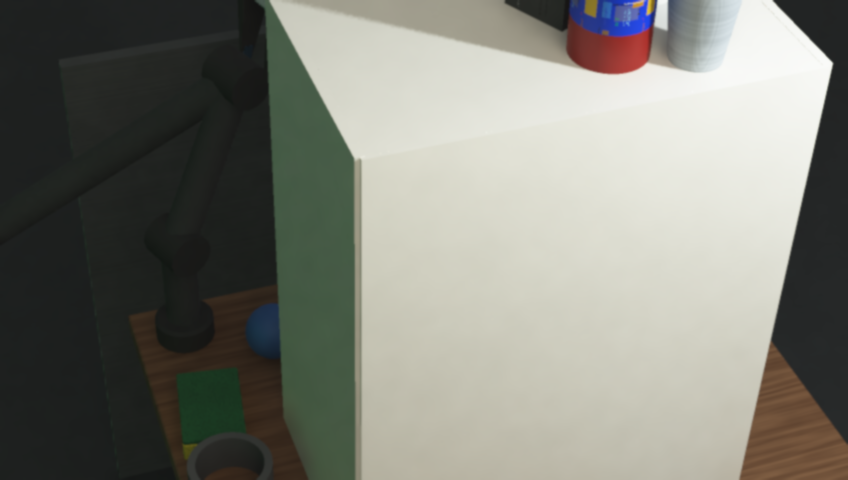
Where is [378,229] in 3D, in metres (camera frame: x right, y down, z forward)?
(-0.039, -0.009, 1.390)

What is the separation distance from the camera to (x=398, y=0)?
152.4 centimetres

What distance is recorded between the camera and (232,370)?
191.5 cm

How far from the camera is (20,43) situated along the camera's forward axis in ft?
11.826

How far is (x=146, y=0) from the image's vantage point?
3752 mm

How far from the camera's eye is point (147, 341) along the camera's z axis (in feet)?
6.543

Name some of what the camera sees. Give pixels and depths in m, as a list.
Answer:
- ball [264,331]: 1.933 m

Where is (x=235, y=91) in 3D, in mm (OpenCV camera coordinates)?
(-209, -164, 1800)

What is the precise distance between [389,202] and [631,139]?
225 mm

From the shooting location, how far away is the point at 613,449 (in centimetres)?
170.0

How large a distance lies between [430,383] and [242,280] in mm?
976

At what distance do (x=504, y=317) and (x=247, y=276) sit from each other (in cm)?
101.1

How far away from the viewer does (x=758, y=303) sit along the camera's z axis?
1.632m

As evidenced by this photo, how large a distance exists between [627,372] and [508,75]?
363 mm

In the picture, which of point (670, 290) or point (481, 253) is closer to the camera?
point (481, 253)

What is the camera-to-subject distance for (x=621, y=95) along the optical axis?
55.70 inches

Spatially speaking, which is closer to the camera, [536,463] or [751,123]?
[751,123]

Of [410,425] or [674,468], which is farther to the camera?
[674,468]
